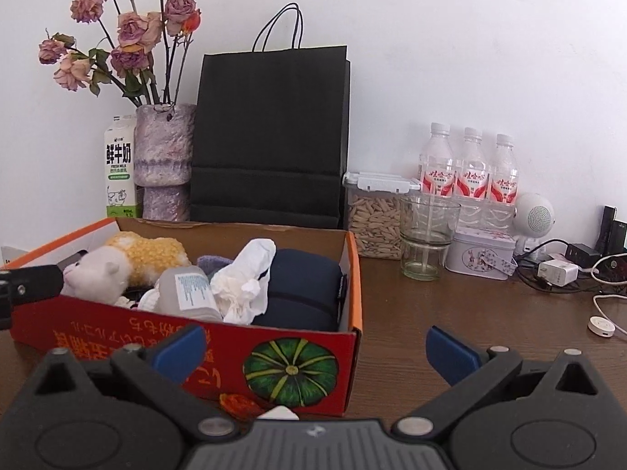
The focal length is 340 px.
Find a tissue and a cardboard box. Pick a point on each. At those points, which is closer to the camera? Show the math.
Tissue: at (239, 287), depth ≈ 24.7 cm
Cardboard box: at (92, 330), depth ≈ 19.8 cm
Comparison: 19.8 < 24.7
Answer: cardboard box
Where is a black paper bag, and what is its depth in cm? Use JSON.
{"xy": [272, 120], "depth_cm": 48.8}
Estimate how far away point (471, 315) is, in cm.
35.5
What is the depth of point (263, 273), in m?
0.28
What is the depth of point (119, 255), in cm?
28.8
